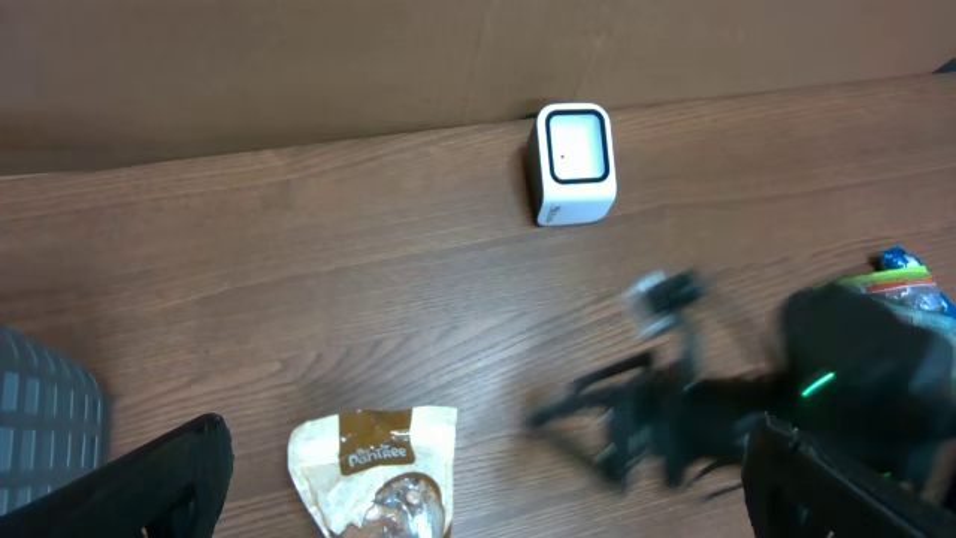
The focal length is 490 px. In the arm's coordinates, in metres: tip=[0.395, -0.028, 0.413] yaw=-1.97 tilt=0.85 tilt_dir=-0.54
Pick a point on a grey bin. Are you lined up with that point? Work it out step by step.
Grey bin: pixel (54, 405)
Going straight down, the gripper lands at: (410, 460)
Error right in the image ≈ -0.270 m
Error up in the image ≈ 0.032 m
Image right, in the arm's axes = (cos(yaw), sin(yaw)) = (cos(-1.97), sin(-1.97)) = (-0.389, -0.921)
Image up, in the arm's axes = (-sin(yaw), cos(yaw)) = (0.921, -0.389)
Move = error right × image right + error up × image up = -0.270 × (-0.389, -0.921) + 0.032 × (0.921, -0.389) = (0.135, 0.236) m
New position = tip + move = (0.395, -0.028) + (0.135, 0.236) = (0.530, 0.208) m
Distance to move = √(0.135² + 0.236²) = 0.272 m
Lined up (within 0.02 m)? 0.272 ≥ 0.02, so no
